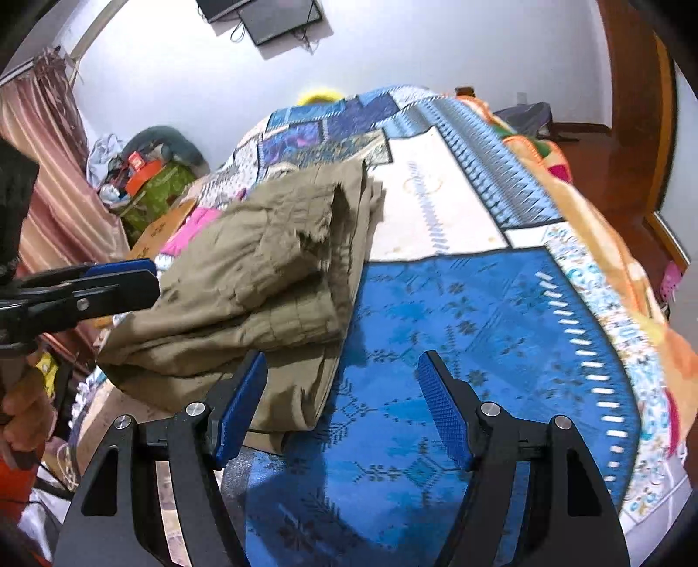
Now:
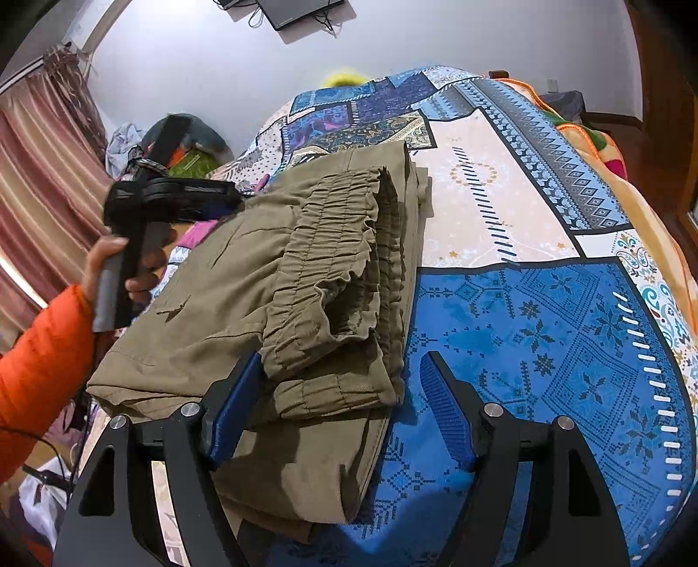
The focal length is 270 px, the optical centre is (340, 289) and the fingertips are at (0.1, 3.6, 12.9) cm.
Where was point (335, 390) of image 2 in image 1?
[295, 321]
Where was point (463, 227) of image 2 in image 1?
[407, 229]
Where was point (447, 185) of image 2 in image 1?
[398, 195]
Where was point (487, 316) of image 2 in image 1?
[420, 293]
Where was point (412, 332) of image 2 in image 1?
[359, 305]
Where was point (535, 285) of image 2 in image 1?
[463, 270]
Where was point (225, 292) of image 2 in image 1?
[214, 269]
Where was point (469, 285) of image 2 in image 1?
[407, 272]
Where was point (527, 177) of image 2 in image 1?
[469, 185]
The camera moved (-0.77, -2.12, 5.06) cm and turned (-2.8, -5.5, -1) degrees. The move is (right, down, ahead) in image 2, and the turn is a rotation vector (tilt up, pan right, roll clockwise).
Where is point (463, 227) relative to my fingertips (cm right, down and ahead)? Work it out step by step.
In image 1: (407, 229)
Lens distortion: too large to triangulate
Depth ≈ 20.6 cm
Right of the camera ≈ 10.3 cm
Down from the camera ≈ -5.2 cm
From the fingertips = (right, down, depth) − fingertips = (10.3, -5.2, 20.6) − (0.1, 3.6, 12.9) = (10.2, -8.8, 7.7) cm
Would closing now pinch that exact spot? no
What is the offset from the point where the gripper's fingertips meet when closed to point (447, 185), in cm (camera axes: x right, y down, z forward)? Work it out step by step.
In image 1: (398, 195)
Lens distortion: too large to triangulate
Depth ≈ 25.4 cm
Right of the camera ≈ 11.2 cm
Down from the camera ≈ -10.9 cm
From the fingertips = (right, down, depth) − fingertips = (11.2, -10.9, 25.4) − (0.1, 3.6, 12.9) = (11.1, -14.5, 12.5) cm
Would closing now pinch that exact spot? no
